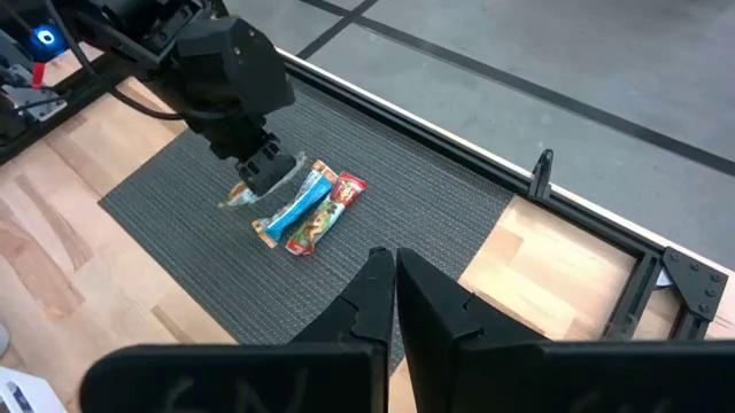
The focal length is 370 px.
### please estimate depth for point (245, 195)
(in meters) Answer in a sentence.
From the viewpoint of this photo, point (245, 195) is 0.483 m away.

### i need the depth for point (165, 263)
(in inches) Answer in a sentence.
From the viewpoint of this photo, point (165, 263) is 19.3 in away.

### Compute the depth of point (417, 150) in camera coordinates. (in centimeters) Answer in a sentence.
Point (417, 150) is at a depth of 54.4 cm.

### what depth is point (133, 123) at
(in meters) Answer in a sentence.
Point (133, 123) is at a depth of 0.629 m.

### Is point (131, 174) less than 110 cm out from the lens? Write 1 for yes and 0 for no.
1

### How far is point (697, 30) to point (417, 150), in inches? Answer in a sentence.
The distance of point (697, 30) from point (417, 150) is about 86.1 in.

